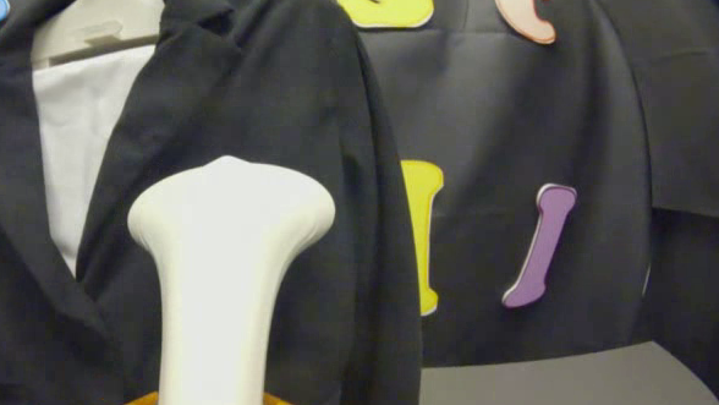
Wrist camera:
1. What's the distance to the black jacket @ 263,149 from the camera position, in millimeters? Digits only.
246
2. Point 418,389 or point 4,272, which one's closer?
point 4,272
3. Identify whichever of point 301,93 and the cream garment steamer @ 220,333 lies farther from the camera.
point 301,93
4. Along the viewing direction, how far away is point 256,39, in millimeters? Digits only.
255
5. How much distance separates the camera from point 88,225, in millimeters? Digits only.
219
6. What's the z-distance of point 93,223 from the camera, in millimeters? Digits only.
220
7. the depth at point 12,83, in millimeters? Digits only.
211
